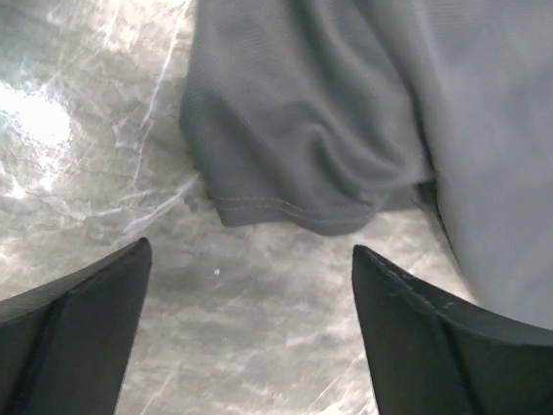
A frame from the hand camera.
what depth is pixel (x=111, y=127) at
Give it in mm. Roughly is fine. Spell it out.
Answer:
One hundred fifty-one millimetres.
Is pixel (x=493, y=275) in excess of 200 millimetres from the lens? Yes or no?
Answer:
Yes.
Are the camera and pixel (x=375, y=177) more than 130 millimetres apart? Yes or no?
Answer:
Yes.
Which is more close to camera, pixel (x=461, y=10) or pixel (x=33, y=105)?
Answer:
Pixel (x=33, y=105).
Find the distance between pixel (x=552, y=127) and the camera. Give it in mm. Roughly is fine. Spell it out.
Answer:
Two hundred twenty-one millimetres.
